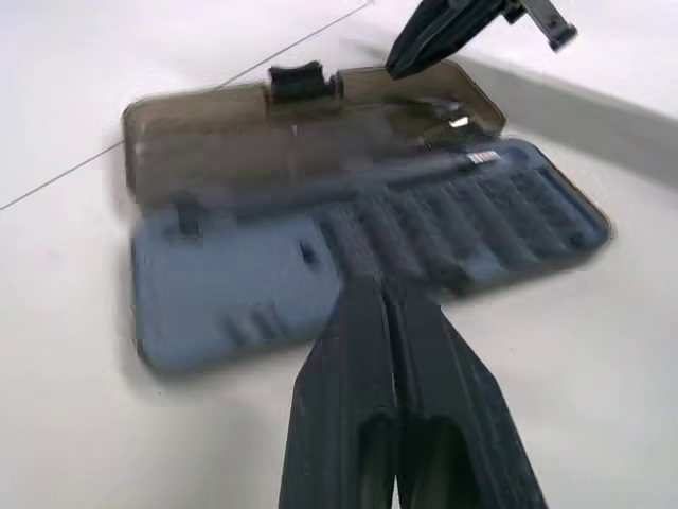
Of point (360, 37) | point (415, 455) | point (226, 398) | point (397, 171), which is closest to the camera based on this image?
point (415, 455)

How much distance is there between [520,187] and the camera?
20.2cm

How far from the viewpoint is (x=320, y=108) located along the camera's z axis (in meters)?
0.251

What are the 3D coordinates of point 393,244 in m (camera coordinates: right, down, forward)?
(0.023, -0.005, 0.180)

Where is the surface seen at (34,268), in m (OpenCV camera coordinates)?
(-0.145, 0.006, 0.196)

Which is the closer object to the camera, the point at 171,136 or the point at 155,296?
the point at 155,296

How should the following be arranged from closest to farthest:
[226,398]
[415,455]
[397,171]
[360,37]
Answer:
[415,455] → [226,398] → [397,171] → [360,37]

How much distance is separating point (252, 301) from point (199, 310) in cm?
2.0

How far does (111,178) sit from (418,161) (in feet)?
0.559

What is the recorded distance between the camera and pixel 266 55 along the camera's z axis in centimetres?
32.3

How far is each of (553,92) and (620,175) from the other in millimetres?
85

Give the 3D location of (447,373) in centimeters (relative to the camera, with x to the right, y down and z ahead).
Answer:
(1.7, 1.8, 6.4)

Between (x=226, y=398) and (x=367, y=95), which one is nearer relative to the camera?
(x=226, y=398)

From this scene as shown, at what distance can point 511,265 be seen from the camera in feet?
0.589

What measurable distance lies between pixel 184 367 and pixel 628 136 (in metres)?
0.284

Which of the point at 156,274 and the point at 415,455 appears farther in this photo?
the point at 156,274

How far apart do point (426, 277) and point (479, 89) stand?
0.164 metres

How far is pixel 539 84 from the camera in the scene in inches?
11.41

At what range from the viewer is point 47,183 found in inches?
9.27

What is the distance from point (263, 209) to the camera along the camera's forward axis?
18.9cm

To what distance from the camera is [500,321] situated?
0.577ft

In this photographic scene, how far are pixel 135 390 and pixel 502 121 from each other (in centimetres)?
24.3

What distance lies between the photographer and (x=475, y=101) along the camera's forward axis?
10.30 inches
